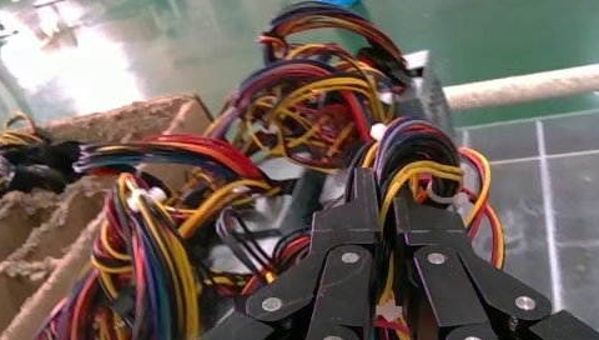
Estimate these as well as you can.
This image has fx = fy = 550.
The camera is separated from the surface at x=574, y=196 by 18.7 in.
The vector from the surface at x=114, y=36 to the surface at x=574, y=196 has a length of 172.7 in.
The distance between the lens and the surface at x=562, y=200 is 18.8 in.
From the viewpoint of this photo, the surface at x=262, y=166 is 16.6 in away.
